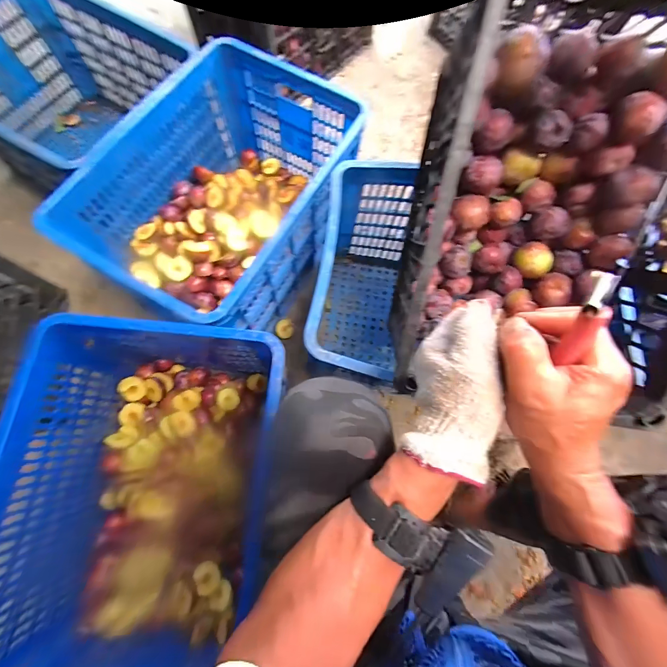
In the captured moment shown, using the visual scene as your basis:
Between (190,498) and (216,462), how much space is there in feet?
0.264

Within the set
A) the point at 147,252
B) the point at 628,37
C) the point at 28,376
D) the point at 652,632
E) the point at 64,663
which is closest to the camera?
the point at 652,632

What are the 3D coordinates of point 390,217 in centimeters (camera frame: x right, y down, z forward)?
(12.8, -25.9, 72.5)

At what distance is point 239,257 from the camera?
729mm

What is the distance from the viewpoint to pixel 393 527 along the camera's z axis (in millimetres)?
242

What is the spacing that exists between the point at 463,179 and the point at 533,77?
5.65 inches

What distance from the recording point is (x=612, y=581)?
213 mm

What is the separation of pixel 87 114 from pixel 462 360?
1423 millimetres

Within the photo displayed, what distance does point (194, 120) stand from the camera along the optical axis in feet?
2.477

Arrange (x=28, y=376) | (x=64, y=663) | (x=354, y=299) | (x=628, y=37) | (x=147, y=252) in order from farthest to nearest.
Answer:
1. (x=354, y=299)
2. (x=147, y=252)
3. (x=64, y=663)
4. (x=28, y=376)
5. (x=628, y=37)

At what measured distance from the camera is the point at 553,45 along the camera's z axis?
0.415 meters

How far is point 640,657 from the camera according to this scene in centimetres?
20.7

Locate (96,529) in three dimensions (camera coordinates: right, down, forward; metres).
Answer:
(-0.461, 0.381, 0.634)

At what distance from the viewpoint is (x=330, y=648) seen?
0.230 meters

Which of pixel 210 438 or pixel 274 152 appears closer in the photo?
pixel 210 438

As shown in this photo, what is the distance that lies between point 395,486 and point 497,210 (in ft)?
1.586

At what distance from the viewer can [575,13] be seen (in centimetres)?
38.8

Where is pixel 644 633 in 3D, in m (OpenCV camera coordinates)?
(0.195, 0.188, 0.205)

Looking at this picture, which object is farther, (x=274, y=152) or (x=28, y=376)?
(x=274, y=152)

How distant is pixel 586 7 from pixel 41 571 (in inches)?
41.81

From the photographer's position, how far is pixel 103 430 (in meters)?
0.635

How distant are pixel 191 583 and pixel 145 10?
196.4 centimetres

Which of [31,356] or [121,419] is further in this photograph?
[121,419]
